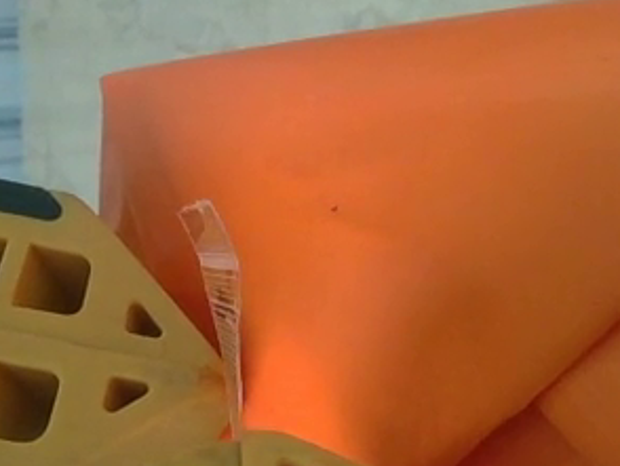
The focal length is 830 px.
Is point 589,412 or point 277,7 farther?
point 277,7

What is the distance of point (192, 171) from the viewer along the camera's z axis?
0.427ft

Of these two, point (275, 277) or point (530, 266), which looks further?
point (275, 277)

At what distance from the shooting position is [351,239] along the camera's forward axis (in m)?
0.100

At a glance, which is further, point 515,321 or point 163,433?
point 163,433

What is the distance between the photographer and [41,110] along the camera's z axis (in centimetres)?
60.0

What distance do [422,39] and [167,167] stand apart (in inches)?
2.30

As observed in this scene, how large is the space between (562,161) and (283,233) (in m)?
0.043

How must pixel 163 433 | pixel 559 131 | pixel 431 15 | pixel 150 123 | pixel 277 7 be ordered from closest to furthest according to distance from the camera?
1. pixel 559 131
2. pixel 163 433
3. pixel 150 123
4. pixel 431 15
5. pixel 277 7

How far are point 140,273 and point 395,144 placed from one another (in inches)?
1.96

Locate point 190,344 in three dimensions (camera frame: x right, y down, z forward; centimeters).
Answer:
(-1.7, 1.6, 12.1)

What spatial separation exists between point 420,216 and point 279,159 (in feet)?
0.086

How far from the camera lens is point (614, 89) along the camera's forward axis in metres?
0.072

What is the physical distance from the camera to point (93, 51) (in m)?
0.511

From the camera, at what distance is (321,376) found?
107 mm

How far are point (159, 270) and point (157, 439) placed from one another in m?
0.036

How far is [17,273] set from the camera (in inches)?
4.69

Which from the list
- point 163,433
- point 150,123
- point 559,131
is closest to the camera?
point 559,131

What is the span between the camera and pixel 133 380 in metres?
0.116

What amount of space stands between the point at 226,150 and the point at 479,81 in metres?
0.048

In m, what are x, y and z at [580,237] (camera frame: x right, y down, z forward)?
(0.024, 0.000, 0.076)

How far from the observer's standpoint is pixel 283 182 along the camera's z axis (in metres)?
0.110

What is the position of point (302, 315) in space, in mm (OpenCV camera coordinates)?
(-1, 11, 109)
